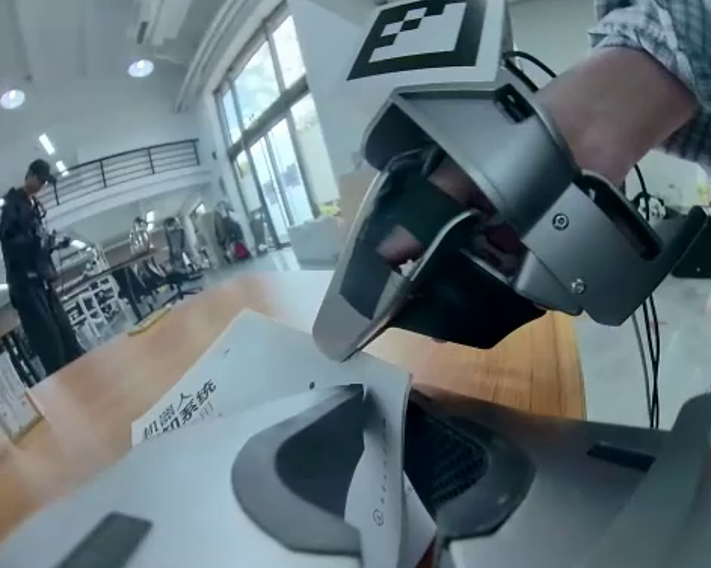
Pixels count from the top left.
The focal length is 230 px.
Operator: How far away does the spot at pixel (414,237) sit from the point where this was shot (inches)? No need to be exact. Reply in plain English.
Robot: The camera sees the spot at pixel (414,237) at a depth of 4 inches.
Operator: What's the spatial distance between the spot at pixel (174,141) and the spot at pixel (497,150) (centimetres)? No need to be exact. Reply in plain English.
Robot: Between the spot at pixel (174,141) and the spot at pixel (497,150), the distance is 663 centimetres.
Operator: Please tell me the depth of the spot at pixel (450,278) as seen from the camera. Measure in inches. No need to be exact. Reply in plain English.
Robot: Relative to the camera, the spot at pixel (450,278) sits at a depth of 5 inches.
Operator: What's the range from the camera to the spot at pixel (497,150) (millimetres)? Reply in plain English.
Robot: The distance from the camera to the spot at pixel (497,150) is 63 millimetres.
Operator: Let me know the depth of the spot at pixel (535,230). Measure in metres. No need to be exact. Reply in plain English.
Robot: The spot at pixel (535,230) sits 0.07 metres from the camera.
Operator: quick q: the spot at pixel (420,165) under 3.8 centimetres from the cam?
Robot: No.
